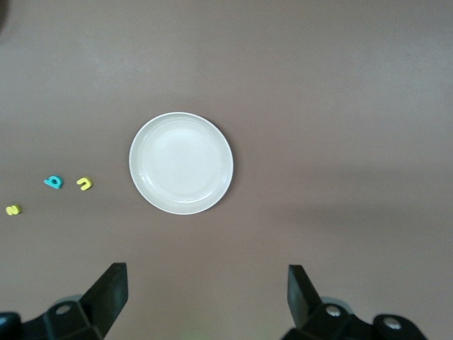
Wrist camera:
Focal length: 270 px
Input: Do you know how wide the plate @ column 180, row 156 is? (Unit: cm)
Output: 20.0 centimeters
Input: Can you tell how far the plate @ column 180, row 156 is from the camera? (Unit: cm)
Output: 53.8 centimeters
